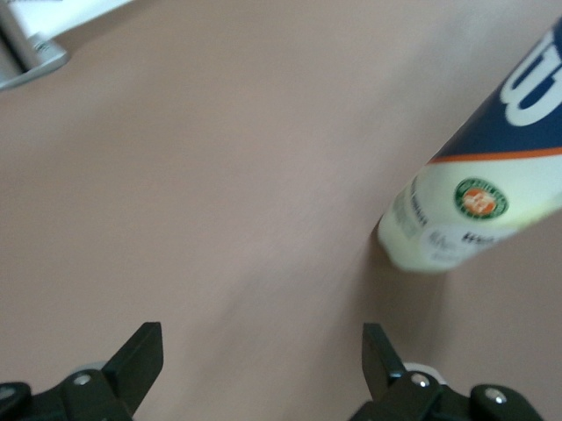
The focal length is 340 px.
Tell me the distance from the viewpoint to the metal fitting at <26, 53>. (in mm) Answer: Approximately 312 mm.
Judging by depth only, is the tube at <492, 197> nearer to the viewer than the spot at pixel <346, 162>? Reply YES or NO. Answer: YES.
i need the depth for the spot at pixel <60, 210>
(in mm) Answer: Approximately 271 mm.
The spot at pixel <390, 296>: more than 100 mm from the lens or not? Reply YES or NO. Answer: YES.
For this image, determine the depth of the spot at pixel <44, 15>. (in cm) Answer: Approximately 35.8 cm.
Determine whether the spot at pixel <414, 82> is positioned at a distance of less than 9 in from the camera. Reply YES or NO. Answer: NO.
